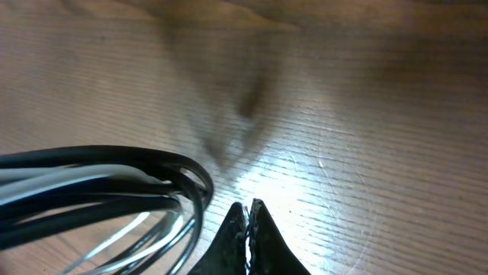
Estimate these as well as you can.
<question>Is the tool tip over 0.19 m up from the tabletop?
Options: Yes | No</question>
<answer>No</answer>
